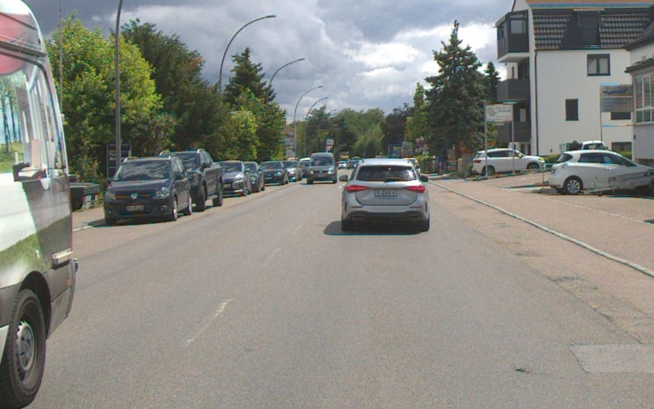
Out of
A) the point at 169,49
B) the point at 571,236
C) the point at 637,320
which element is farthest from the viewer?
the point at 169,49

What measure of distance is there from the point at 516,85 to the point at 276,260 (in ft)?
185

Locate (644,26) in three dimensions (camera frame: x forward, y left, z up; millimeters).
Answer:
(66321, -21134, 11284)

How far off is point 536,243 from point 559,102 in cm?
5049

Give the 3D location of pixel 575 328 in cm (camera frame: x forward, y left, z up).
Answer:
(902, -221, -105)

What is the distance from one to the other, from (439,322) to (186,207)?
20.0 m

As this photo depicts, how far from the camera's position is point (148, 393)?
6.65 metres

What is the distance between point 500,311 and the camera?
10097 mm

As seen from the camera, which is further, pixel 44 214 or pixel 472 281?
pixel 472 281

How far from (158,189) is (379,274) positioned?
14049mm

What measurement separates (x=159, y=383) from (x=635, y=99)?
1463 inches

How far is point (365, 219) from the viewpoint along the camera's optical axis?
19.9 metres

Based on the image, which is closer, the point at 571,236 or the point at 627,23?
the point at 571,236

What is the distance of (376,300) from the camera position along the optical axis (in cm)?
1081

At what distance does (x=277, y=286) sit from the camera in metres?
12.1

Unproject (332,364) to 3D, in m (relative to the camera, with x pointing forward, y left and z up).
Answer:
(7.56, -0.04, -1.11)

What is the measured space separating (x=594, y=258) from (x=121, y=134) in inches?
969

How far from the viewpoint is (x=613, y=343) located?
27.0ft

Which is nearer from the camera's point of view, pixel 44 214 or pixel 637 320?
pixel 44 214

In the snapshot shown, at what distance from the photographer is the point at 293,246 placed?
680 inches

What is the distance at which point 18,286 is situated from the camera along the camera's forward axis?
251 inches

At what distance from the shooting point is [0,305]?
234 inches

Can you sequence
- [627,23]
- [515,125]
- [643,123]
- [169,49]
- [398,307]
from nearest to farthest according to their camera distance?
[398,307] < [643,123] < [169,49] < [515,125] < [627,23]
